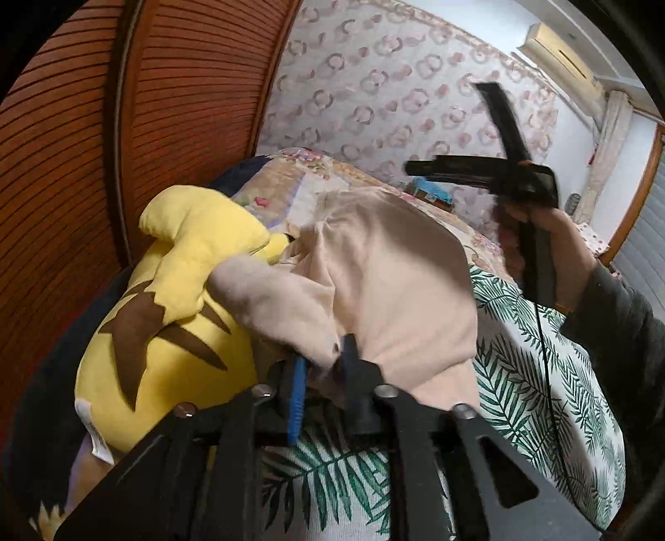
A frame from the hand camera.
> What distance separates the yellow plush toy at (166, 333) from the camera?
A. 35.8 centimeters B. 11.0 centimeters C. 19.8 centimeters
C
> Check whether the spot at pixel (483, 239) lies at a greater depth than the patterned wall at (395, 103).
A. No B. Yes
A
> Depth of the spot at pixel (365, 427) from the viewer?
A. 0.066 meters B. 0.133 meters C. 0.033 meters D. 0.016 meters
A
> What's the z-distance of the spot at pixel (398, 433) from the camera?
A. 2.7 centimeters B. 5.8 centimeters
B
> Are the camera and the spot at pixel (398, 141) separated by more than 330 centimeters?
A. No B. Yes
A
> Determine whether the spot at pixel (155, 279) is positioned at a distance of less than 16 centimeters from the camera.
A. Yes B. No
B
